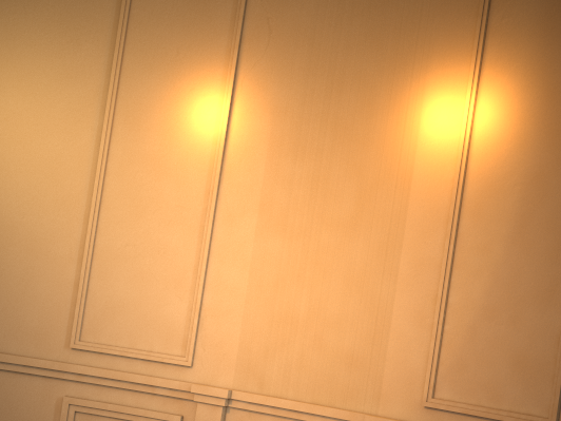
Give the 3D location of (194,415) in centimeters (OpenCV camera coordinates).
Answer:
(-45, 108, 485)

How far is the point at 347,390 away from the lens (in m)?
4.48

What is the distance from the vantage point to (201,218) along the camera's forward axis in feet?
16.5

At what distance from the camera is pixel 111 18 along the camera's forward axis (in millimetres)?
5346

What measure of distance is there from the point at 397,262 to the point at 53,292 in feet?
6.36

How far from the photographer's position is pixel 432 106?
4.53m

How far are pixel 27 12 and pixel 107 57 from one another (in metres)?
0.51

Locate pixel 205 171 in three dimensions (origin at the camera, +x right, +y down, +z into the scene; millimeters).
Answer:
(-404, -204, 5082)

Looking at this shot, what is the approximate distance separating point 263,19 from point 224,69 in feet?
1.08

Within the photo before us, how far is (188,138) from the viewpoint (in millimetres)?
5146

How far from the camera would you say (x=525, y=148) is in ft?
13.5

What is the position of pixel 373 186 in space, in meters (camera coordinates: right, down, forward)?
(0.46, -0.12, 4.63)

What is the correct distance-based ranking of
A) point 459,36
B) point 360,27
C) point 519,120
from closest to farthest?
point 519,120 < point 459,36 < point 360,27

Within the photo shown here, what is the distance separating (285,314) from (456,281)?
0.95 metres

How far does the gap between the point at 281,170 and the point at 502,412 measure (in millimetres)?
1747

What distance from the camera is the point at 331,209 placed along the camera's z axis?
15.5ft

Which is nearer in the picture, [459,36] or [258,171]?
[459,36]

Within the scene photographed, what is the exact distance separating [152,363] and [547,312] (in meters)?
2.16

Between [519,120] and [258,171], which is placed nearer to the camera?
[519,120]

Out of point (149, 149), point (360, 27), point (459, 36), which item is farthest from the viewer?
point (149, 149)

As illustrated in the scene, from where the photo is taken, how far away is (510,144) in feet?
13.8

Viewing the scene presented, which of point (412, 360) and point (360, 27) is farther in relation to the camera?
point (360, 27)

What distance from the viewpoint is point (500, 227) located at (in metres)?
4.13
